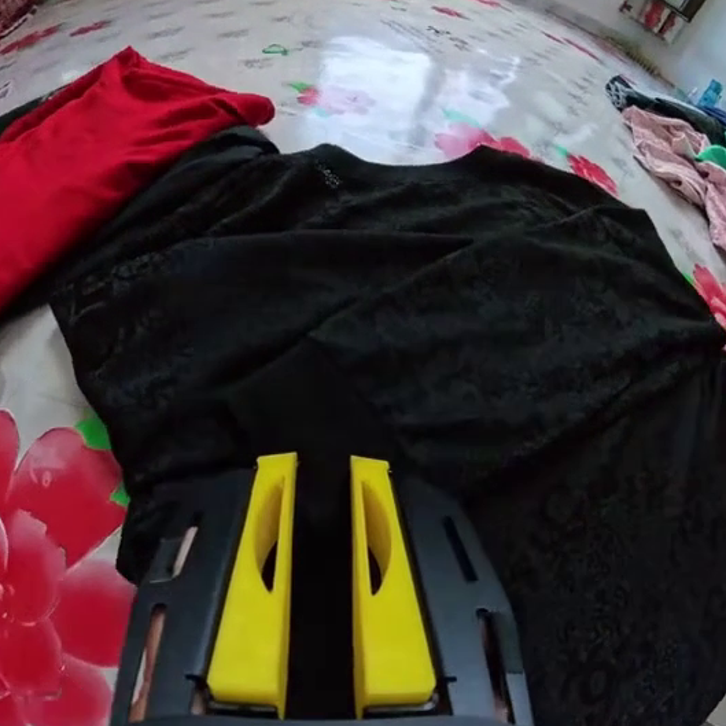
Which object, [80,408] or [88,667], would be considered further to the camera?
[80,408]

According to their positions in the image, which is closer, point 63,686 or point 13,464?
point 63,686

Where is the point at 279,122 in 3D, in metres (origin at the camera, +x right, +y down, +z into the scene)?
(-0.076, -0.246, 0.354)

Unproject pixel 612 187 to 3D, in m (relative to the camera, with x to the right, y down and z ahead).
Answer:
(0.343, -0.261, 0.462)

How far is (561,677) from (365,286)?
11.25 inches

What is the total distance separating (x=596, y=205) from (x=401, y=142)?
0.215 metres

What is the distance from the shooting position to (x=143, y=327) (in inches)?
7.68

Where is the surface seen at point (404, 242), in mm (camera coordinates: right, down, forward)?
(30, -88, 278)

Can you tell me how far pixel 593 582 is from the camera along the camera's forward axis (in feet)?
0.680

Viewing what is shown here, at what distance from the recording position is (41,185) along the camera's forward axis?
0.727 ft

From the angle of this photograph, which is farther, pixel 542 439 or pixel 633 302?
pixel 633 302

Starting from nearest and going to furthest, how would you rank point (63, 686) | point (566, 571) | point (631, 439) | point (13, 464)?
point (63, 686)
point (13, 464)
point (566, 571)
point (631, 439)

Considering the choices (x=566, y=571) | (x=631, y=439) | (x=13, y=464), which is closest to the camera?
(x=13, y=464)

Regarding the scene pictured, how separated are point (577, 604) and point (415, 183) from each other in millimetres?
348

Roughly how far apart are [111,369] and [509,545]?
0.251m

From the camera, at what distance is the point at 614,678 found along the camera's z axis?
17.5cm

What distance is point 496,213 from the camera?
326 mm

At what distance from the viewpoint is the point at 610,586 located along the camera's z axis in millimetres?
208

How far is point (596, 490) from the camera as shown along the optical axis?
237 millimetres

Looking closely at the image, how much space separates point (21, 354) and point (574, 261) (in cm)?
42.1

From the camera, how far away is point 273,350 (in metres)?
0.212

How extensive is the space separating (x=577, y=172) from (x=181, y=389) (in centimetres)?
52.9

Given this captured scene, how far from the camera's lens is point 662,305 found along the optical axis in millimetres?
312
